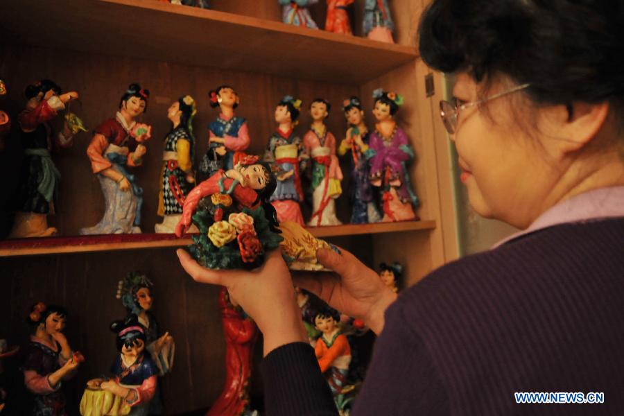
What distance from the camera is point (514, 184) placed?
0.49 metres

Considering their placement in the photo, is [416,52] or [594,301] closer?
[594,301]

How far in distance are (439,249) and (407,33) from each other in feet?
2.23

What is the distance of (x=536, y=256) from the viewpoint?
361 mm

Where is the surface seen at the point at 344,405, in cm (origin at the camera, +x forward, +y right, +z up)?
(135, 9, -54)

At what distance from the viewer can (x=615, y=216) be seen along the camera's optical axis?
0.40 meters

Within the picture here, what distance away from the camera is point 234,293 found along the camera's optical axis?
70 centimetres

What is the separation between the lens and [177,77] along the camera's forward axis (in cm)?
141

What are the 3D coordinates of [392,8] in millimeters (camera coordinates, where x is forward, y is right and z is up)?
(1635, 263, 655)

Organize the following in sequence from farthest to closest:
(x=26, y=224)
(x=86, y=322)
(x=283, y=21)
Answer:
(x=283, y=21) > (x=86, y=322) > (x=26, y=224)

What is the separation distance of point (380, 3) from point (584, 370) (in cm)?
143

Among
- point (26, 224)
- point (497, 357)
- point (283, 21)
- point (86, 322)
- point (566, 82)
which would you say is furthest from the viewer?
point (283, 21)

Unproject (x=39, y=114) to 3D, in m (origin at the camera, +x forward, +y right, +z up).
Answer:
(1.06, -0.58, 0.20)

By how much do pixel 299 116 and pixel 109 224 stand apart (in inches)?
28.1

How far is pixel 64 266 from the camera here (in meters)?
1.24

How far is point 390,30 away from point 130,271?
1052mm

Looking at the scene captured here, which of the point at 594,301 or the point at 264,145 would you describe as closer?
the point at 594,301

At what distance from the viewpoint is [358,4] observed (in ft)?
5.71

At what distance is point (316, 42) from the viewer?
1.31 metres

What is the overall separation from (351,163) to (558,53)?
122 cm

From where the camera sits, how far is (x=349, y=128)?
1579 mm

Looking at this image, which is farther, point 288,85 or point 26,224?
point 288,85

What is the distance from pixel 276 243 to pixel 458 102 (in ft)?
1.12
